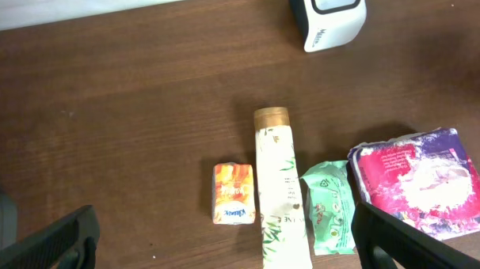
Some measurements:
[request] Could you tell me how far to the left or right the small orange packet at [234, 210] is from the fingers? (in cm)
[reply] right: 1.0 cm
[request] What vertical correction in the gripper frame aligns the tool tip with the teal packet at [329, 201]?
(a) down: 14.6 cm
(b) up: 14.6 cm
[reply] a
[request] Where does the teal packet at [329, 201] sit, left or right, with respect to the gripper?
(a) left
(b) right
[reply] b
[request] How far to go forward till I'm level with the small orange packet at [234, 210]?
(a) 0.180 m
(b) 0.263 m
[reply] a
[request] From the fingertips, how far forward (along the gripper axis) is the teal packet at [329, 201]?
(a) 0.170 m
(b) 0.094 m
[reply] a
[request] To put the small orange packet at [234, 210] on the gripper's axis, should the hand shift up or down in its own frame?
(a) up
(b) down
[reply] b
